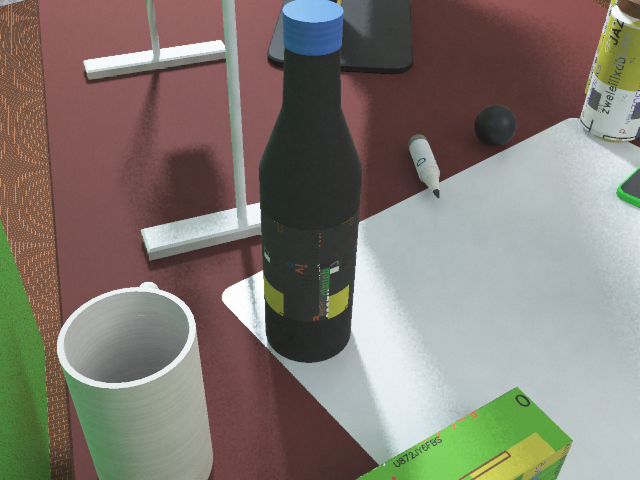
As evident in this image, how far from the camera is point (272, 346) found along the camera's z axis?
480mm

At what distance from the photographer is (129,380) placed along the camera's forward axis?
40.4 centimetres

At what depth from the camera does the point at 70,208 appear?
59.6 cm

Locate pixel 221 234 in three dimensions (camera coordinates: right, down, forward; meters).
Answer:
(-0.078, -0.004, 0.557)

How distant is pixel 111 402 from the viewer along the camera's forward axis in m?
0.322

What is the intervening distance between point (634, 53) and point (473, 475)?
1.453ft

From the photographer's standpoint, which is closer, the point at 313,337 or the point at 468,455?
the point at 468,455

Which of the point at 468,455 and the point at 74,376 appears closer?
the point at 74,376

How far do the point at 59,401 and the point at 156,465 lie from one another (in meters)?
1.125

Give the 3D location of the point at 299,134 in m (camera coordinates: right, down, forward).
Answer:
(-0.011, -0.056, 0.372)

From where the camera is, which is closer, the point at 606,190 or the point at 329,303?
the point at 329,303

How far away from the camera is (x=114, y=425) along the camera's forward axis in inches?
13.15

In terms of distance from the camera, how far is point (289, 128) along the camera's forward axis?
0.374 m

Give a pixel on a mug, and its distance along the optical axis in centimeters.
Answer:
(147, 409), 33.0 centimeters

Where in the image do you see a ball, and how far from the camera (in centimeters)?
(495, 125), 65.8 centimeters

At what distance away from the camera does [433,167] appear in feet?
2.046

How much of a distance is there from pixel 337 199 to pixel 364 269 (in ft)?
0.537

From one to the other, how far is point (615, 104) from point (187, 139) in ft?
1.348

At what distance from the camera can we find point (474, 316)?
0.508m
